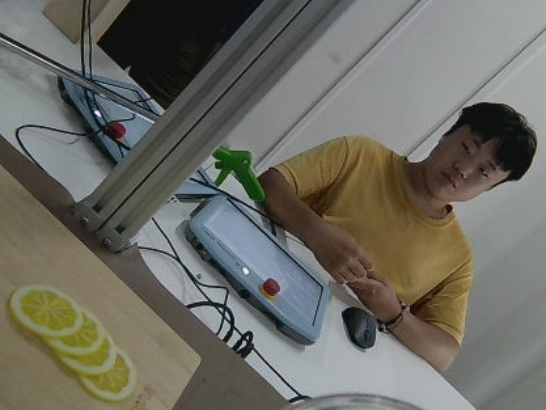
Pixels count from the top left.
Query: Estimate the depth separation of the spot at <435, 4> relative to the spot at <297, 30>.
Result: ~1.74 m
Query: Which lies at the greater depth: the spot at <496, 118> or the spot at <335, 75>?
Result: the spot at <335, 75>
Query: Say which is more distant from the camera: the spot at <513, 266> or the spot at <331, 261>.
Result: the spot at <513, 266>
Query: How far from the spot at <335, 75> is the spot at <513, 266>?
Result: ~1.12 m
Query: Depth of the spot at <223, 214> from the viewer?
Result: ~1.11 m
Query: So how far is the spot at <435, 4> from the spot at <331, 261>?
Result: ~1.46 m
